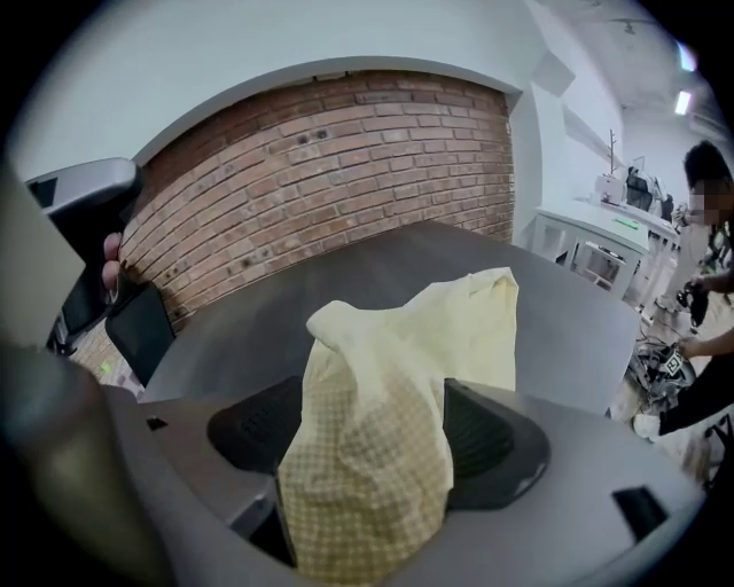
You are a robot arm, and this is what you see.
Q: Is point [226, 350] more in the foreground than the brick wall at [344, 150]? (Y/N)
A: Y
